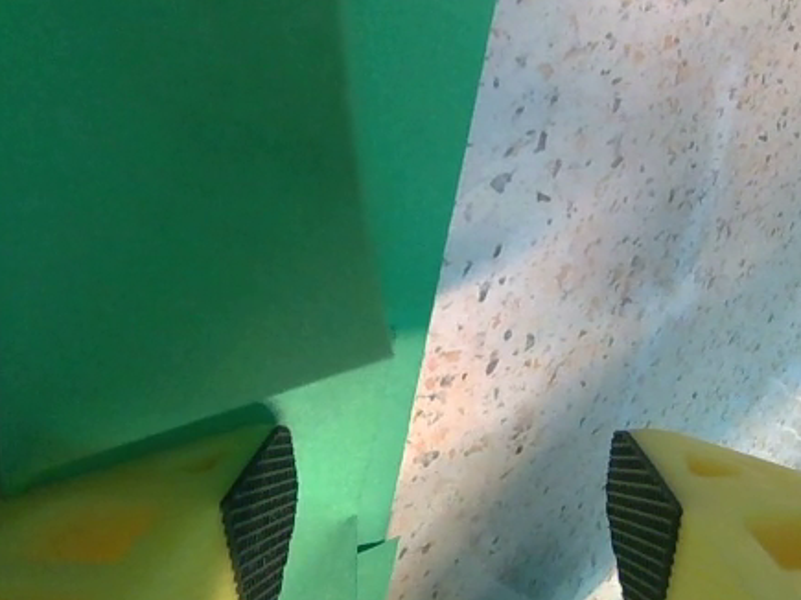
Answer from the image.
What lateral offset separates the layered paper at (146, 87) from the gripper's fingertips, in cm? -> Looks like 2.8cm left.
